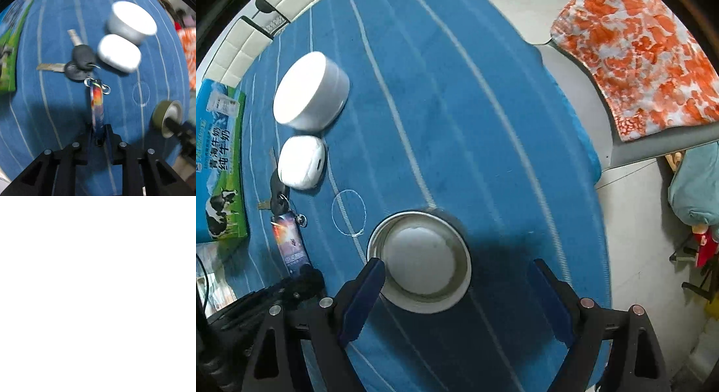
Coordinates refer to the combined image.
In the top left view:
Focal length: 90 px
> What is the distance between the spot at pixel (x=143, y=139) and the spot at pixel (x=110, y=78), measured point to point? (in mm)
126
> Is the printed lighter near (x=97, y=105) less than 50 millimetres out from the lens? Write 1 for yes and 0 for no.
0
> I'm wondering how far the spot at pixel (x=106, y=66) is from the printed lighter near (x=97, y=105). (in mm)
62
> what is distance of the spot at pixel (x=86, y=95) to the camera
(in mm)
129
